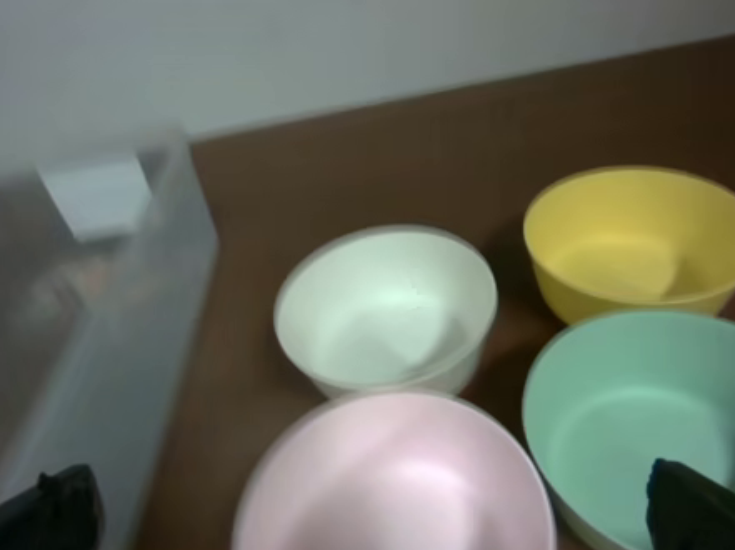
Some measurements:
Prompt: Out of the pink bowl seen at <394, 509> and the round green plastic bowl seen at <664, 384>, which is farther from where the gripper's fingertips are?
Options: the pink bowl | the round green plastic bowl
Response: the round green plastic bowl

Prompt: Toward which side of the frame must the pink bowl seen at <394, 509> be moved to get to the container seen at <645, 240>? Say left or right.
Options: right | left
Response: right

Prompt: For moving the pink bowl seen at <394, 509> to the container seen at <645, 240>, state the direction in the image: up or down.
Options: down | up
Response: up

